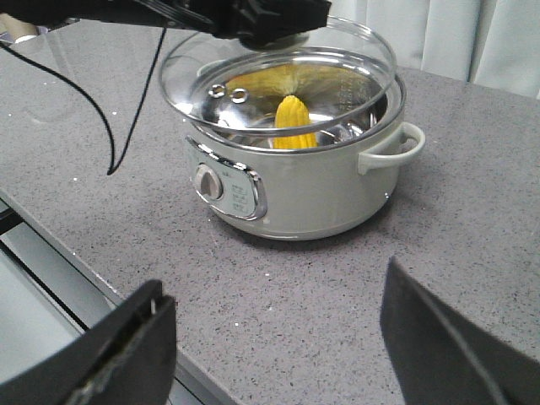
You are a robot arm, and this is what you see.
Query: is the pot at (x=306, y=193) on the left or right of the robot's hand in this shot?
Result: right
Query: Name the horizontal side of the gripper, as seen in the picture, where the lid is.
Result: left
Query: Looking at this photo, which direction (right or left) should the gripper shift to avoid the yellow corn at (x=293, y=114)?
Result: left
Query: In this image, which way should the gripper move vertically to get farther from the lid? Answer up or down.
Result: down
Query: If someone slid the yellow corn over to the pot at (x=306, y=193), would it travel up or down in the frame?
Result: down
